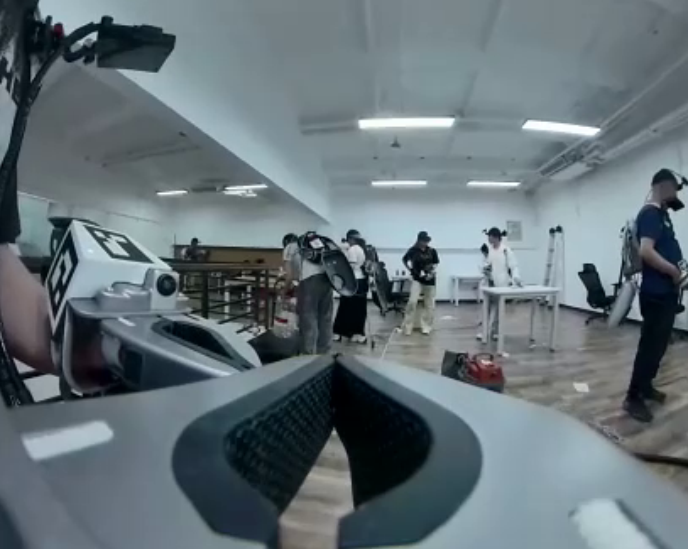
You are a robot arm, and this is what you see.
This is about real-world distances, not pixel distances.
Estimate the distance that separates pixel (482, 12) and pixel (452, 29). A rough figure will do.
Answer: Around 41 cm, point to point.
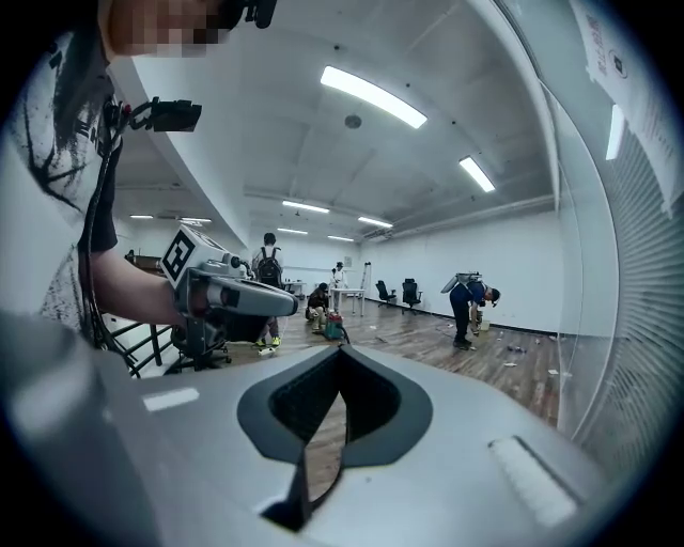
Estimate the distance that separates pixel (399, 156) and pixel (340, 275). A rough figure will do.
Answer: Around 346 cm, point to point.
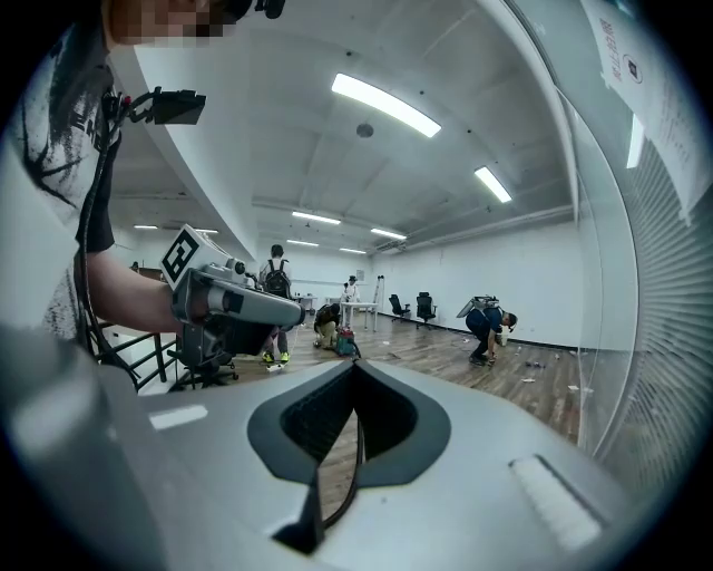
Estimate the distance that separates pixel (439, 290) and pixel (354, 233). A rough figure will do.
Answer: Around 380 cm, point to point.
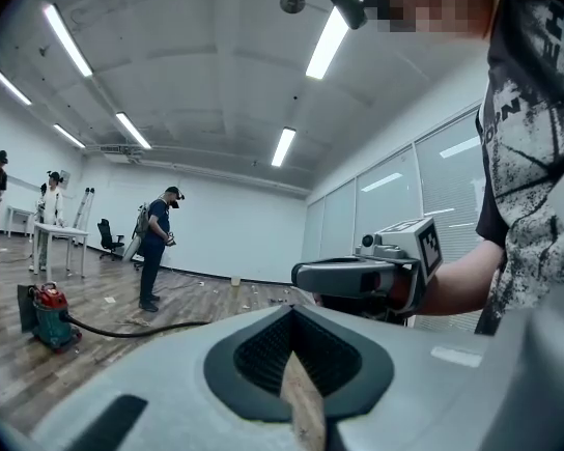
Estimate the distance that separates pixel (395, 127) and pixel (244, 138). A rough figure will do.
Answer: Around 344 cm, point to point.
